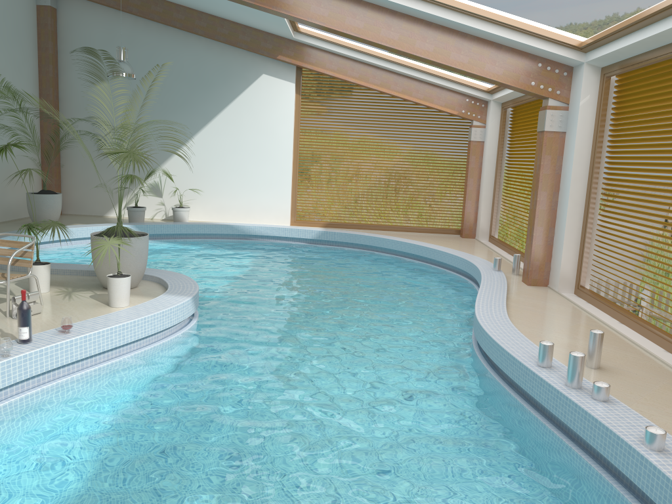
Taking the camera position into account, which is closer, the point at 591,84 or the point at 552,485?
the point at 552,485

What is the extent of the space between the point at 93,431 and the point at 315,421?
5.12ft

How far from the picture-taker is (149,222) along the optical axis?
13.2m

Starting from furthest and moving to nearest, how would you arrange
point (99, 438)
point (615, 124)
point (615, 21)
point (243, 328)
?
1. point (615, 21)
2. point (615, 124)
3. point (243, 328)
4. point (99, 438)

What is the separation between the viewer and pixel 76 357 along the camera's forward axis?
4.94 m

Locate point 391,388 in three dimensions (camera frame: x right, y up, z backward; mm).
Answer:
(481, -1182, -5052)

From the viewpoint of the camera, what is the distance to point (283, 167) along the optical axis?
13476 mm

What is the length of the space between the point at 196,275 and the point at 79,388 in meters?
4.46

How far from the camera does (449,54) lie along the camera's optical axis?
792cm

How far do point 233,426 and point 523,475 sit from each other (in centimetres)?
200

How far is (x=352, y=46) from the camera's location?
12264mm

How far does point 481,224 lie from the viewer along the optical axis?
1293 centimetres

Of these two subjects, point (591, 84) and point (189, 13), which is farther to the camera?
point (189, 13)

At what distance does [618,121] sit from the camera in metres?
7.61

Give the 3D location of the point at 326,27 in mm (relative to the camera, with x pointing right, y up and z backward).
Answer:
(-129, 3051, -7899)

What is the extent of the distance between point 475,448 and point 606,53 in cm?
518

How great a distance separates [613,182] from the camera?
1593cm

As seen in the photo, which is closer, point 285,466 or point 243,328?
point 285,466

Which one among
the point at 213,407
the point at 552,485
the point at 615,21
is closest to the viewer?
the point at 552,485

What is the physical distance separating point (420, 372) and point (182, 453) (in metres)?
2.47

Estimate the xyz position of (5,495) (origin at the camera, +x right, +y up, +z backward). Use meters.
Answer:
(-1.84, -1.36, -3.24)

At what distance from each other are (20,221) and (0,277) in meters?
7.43

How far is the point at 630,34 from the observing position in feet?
20.6
